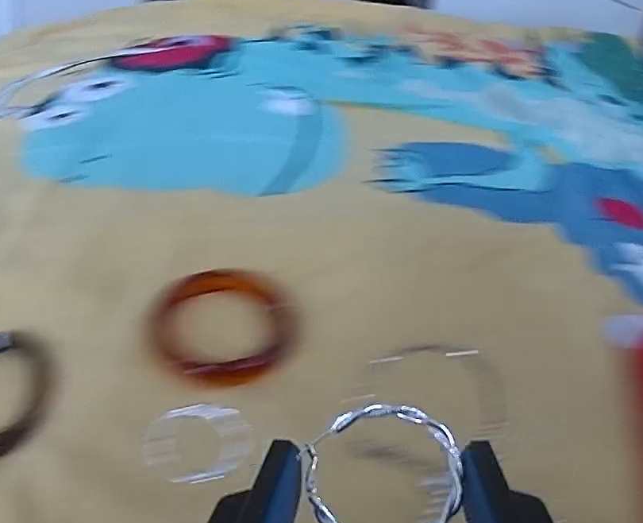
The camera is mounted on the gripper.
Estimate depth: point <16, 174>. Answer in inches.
14 inches
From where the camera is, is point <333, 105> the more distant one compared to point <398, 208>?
yes
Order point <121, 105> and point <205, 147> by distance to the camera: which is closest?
point <205, 147>
